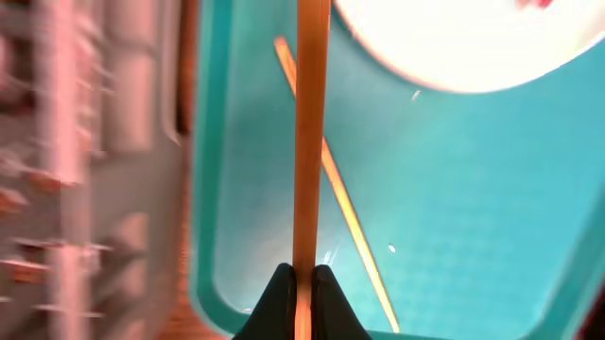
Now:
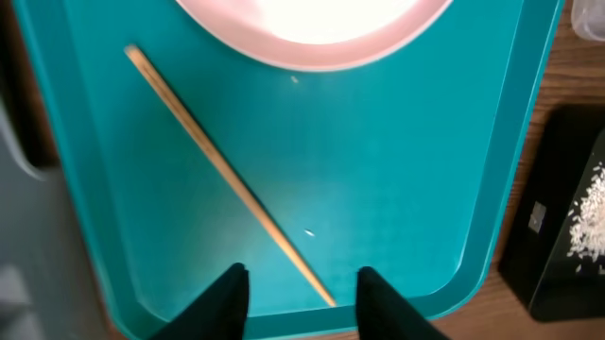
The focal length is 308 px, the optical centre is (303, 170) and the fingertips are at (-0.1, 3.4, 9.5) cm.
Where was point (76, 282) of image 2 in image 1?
[171, 247]
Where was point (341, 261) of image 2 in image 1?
[415, 285]
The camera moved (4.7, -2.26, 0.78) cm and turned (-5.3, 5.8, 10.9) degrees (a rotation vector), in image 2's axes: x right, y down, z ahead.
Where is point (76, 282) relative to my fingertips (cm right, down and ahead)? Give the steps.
In image 1: (171, 247)
Lens distortion: small
With the camera's turn undone = (171, 247) rotated by (5.3, -5.8, -10.9) degrees = (151, 247)
Parallax in x = 151 - 76 = 75 px
Pixels from centre = 151 - 303 = -152 px
Depth = (focal length · move right - pixels from centre · move ahead) / parallax = (308 · 4.7 - (-152) · 0.78) / 75 = (1447.6 - (-118.56)) / 75 = 1566.16 / 75 = 20.9 cm
Right of the camera ≈ -15.7 cm
Down from the camera ≈ 7.7 cm
From the fingertips = (right, down, depth) - fingertips = (-15.7, 7.7, 20.9) - (-0.1, 3.4, 9.5) = (-15.6, 4.3, 11.4) cm
Is that point where the fingertips would close? no
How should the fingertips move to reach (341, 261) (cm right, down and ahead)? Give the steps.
In image 1: (415, 285)
Lens distortion: small
With the camera's turn undone = (415, 285) rotated by (5.3, -5.8, -10.9) degrees = (394, 232)
Parallax in x = 394 - 341 = 53 px
Pixels from centre = 394 - 303 = 91 px
Depth = (focal length · move right - pixels from centre · move ahead) / parallax = (308 · 4.7 - 91 · 0.78) / 53 = (1447.6 - 70.98) / 53 = 1376.62 / 53 = 26.0 cm
Right of the camera = (x - centre x) · depth / focal length = (341 - 303) · 26.0 / 308 = 3.2 cm
Down from the camera = (y - centre y) · depth / focal length = (261 - 170) · 26.0 / 308 = 7.7 cm
From the fingertips = (right, down, depth) - fingertips = (3.2, 7.7, 26.0) - (-0.1, 3.4, 9.5) = (3.3, 4.3, 16.5) cm
Is that point where the fingertips would close? no
